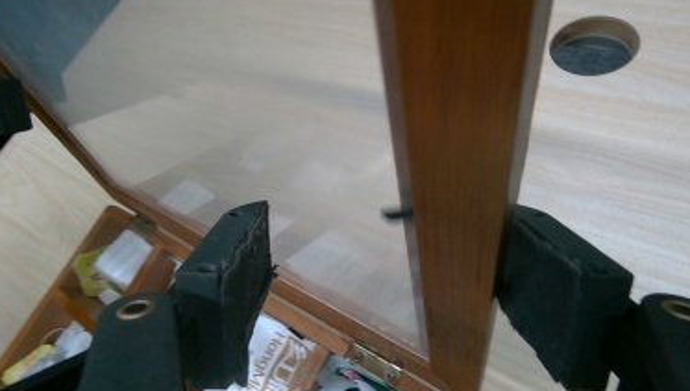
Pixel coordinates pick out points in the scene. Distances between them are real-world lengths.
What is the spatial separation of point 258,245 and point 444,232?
41mm

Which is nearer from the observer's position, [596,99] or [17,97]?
[17,97]

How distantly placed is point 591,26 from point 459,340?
25.6cm

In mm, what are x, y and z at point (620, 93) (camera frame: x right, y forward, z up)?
(164, 239, 61)

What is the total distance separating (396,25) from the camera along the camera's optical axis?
0.053 meters

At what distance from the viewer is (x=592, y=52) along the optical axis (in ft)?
0.851

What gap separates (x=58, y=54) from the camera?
17.2 centimetres

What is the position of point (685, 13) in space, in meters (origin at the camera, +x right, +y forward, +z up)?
(0.208, 0.246, 0.111)

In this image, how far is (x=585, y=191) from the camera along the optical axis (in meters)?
0.221

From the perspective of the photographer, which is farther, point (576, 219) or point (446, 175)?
point (576, 219)

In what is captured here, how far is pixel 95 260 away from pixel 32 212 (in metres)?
0.187

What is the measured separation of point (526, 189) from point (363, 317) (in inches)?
4.99

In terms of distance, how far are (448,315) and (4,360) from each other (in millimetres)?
289

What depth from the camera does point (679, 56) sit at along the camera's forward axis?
23.6 cm

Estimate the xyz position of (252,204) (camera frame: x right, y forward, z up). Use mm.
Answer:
(-23, 101, -2)

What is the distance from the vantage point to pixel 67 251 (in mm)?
350

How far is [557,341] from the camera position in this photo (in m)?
0.072

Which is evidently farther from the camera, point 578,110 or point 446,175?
point 578,110

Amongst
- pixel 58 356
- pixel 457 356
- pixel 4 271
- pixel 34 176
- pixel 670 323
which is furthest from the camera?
pixel 34 176

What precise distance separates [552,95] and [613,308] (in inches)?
8.73

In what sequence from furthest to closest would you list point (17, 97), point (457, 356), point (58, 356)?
point (58, 356)
point (17, 97)
point (457, 356)

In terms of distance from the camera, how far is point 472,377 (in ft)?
0.442

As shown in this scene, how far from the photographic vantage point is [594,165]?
0.226 meters
